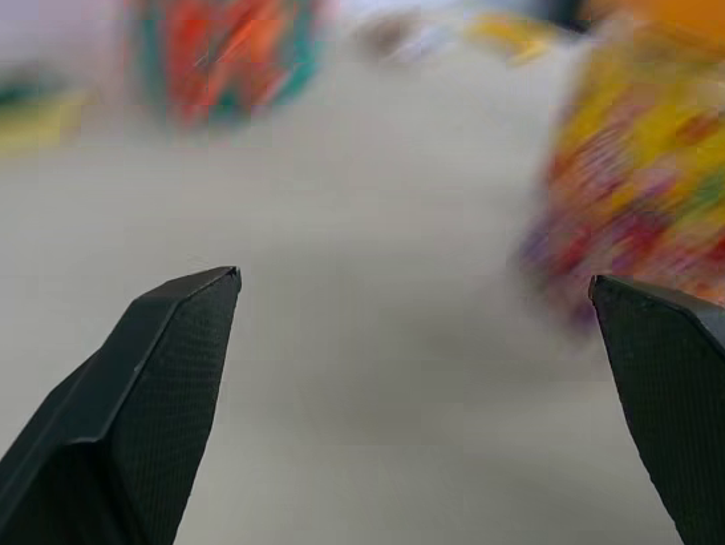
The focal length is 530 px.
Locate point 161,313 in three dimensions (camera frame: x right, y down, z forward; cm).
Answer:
(-2.8, 0.6, 7.3)

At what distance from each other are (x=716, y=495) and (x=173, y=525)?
7.2 cm

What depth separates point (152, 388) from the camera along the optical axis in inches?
2.61

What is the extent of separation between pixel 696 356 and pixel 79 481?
0.257ft

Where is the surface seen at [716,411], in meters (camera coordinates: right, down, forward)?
(0.046, 0.018, 0.066)

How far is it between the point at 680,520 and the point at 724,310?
3.0 cm

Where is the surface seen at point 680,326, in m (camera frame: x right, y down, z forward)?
(0.046, 0.008, 0.074)

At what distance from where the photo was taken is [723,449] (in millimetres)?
65

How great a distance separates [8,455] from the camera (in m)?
0.058

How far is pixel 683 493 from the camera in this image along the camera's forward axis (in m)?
0.073

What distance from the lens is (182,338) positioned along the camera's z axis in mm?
76

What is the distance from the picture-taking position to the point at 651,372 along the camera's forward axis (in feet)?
0.266

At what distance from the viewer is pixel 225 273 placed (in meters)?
0.098

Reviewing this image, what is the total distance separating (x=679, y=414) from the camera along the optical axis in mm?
74

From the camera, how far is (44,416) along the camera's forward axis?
0.061 meters
